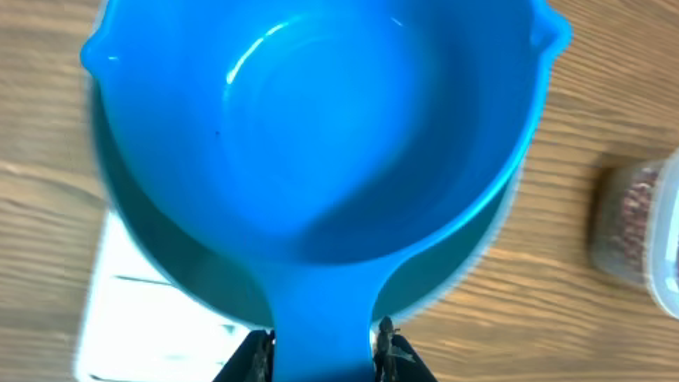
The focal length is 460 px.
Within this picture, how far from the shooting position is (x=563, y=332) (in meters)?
0.339

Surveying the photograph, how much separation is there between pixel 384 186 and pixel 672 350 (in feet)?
1.297

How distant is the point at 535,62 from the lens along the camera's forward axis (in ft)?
0.284

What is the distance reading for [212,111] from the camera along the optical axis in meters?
0.122

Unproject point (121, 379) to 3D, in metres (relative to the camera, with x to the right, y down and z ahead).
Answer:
(-0.111, 0.096, 0.227)

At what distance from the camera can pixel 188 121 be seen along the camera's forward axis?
0.113 m

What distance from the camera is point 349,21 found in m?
0.127

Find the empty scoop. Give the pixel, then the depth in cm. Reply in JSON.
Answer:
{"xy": [321, 128], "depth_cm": 12.6}

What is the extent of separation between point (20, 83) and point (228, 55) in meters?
0.160

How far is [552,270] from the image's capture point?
0.333 metres

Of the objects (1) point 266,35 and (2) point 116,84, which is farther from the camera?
(1) point 266,35

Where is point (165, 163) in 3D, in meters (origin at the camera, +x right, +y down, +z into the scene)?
(-0.038, -0.006, 0.099)

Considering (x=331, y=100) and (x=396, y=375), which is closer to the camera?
(x=396, y=375)

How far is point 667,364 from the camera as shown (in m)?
0.377

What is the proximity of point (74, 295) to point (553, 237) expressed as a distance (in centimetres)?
31.1

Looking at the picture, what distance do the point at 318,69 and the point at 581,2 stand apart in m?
0.293

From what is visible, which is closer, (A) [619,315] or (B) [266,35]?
(B) [266,35]

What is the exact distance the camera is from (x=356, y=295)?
83 millimetres
